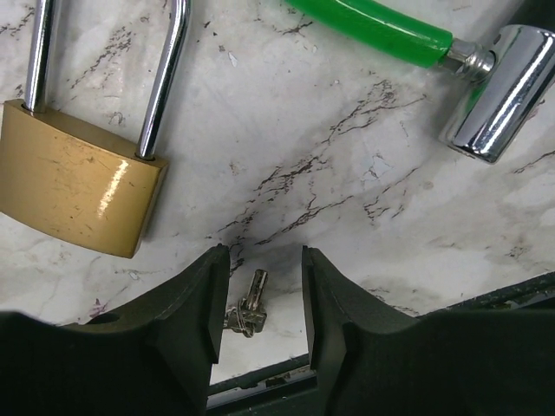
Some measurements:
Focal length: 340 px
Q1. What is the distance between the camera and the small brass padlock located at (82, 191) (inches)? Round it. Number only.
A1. 5

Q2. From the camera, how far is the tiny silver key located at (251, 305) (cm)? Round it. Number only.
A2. 17

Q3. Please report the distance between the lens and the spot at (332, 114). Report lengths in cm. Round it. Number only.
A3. 13

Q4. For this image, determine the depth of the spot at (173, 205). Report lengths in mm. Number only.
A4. 147

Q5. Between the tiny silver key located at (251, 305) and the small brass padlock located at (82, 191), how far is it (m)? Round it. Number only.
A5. 0.09

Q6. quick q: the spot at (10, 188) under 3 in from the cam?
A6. no

